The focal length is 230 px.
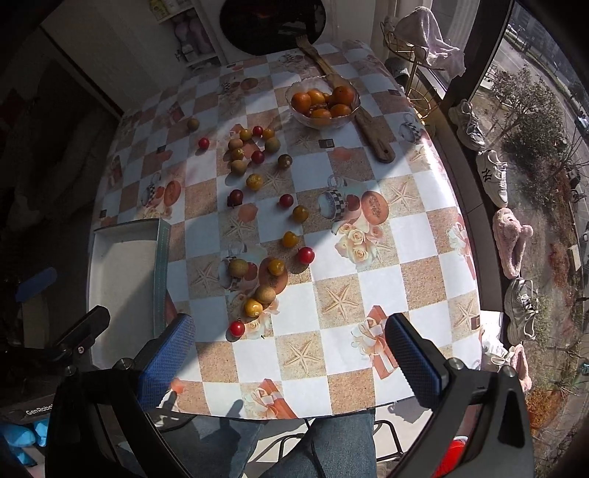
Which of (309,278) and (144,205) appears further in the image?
(144,205)

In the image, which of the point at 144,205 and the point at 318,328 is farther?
the point at 144,205

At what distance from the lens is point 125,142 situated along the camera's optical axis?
435 millimetres

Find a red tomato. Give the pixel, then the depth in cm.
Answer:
(236,328), 28.6 cm

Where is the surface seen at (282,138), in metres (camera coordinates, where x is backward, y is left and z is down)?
(-0.357, 0.011, -0.194)

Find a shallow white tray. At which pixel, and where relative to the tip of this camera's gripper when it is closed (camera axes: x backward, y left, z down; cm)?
(122, 279), offset (-21.7, 32.0, 1.9)

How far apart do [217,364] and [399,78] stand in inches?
46.86

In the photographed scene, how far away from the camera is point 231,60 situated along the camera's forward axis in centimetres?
87.3

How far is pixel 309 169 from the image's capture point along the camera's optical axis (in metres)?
0.337

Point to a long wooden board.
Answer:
(372, 136)

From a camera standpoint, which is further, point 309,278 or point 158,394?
point 309,278

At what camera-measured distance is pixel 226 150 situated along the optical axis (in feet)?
1.213

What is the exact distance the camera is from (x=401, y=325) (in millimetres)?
91

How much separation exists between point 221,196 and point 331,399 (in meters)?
0.350

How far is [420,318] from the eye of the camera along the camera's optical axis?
0.265 meters

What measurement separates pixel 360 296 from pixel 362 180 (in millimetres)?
172

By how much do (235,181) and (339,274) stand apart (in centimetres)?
22.1

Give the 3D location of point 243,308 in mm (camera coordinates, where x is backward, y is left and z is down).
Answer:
(-308, 63, 81)

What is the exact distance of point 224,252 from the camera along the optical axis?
33.0 cm

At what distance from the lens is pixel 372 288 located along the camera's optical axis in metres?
0.287
